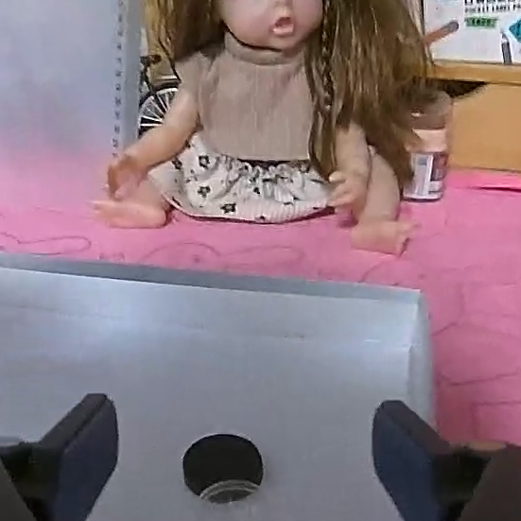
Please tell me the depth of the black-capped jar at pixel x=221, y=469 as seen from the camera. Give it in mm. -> Around 283 mm.
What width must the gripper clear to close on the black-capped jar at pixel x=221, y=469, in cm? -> Somewhere near 3.4 cm.
